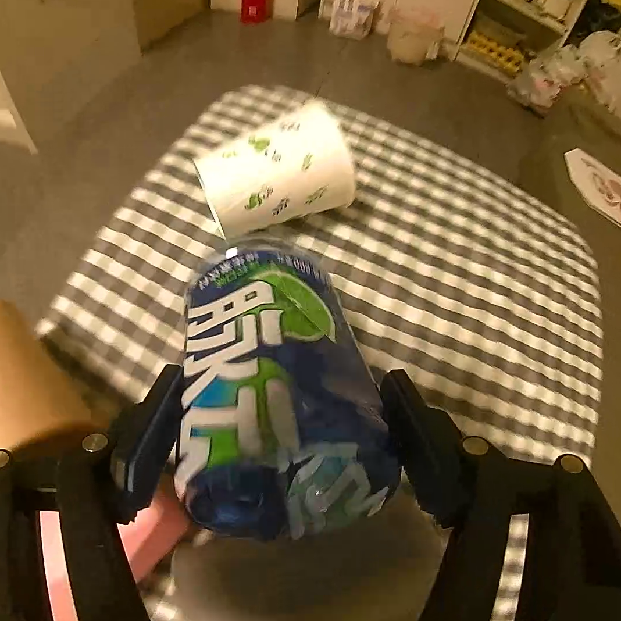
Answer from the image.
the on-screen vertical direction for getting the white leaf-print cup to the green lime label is down
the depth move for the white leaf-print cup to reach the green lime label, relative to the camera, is closer
